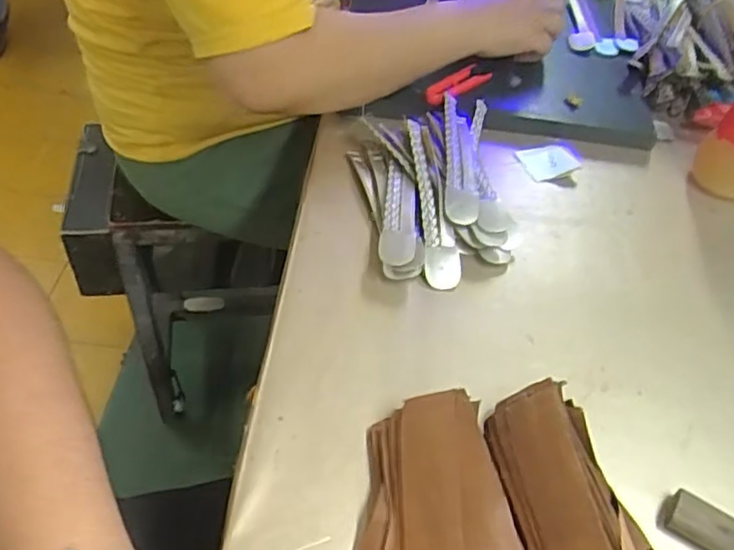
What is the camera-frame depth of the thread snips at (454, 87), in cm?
60.6
